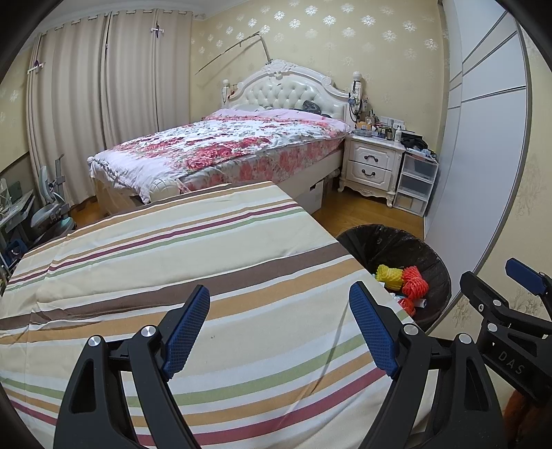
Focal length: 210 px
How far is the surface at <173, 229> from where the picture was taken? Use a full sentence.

The camera is separated from the surface at <173, 229> by 0.3 m.

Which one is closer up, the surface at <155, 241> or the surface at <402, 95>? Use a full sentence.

Of the surface at <155, 241> and the surface at <402, 95>, nearest the camera position is the surface at <155, 241>.

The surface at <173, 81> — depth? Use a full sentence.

Seen from the camera, the surface at <173, 81> lies at a depth of 2.2 m.

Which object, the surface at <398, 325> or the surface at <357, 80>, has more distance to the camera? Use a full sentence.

Looking at the surface at <398, 325> and the surface at <357, 80>, the one further back is the surface at <357, 80>.

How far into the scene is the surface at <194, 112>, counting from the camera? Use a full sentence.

In camera coordinates, the surface at <194, 112> has a depth of 2.8 m.

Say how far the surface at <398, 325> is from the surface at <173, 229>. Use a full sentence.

A string stretched from the surface at <398, 325> to the surface at <173, 229> would measure 0.4 m.

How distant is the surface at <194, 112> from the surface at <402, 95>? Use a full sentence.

As the crow flies, the surface at <402, 95> to the surface at <194, 112> is 2.9 m.

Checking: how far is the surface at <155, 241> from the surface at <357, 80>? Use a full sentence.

A straight line from the surface at <155, 241> to the surface at <357, 80> would be 2.2 m long.

